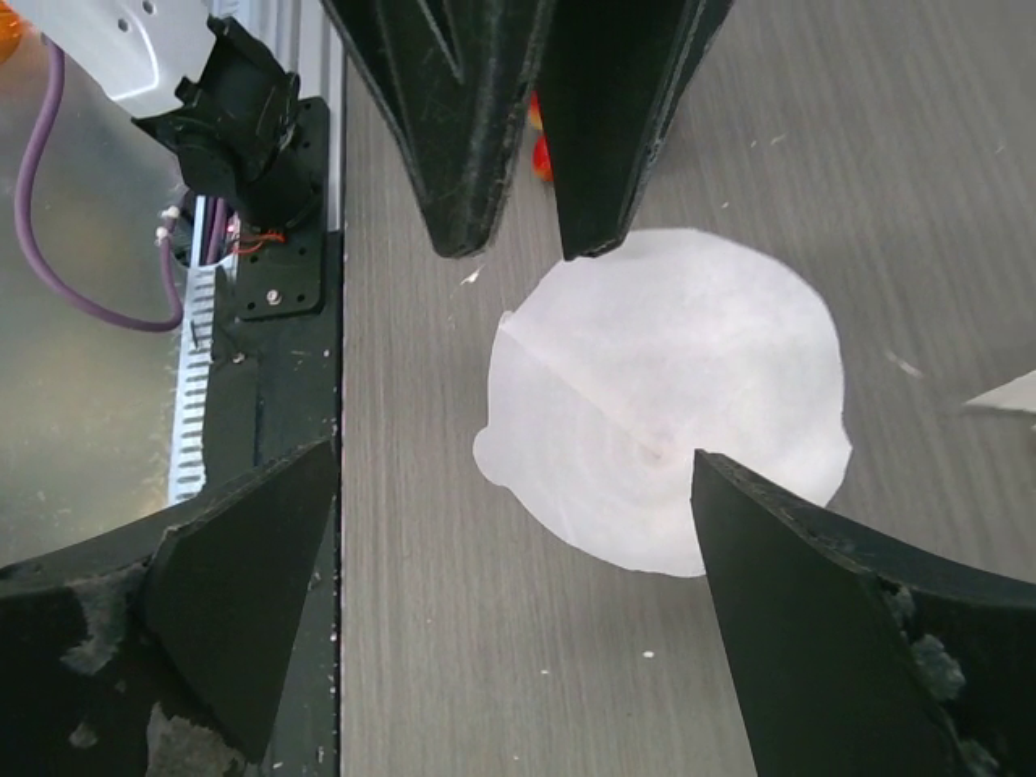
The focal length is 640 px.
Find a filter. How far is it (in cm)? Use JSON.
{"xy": [672, 397], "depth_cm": 19.3}
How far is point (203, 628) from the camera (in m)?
0.090
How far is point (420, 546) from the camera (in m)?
0.410
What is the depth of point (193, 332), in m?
0.483
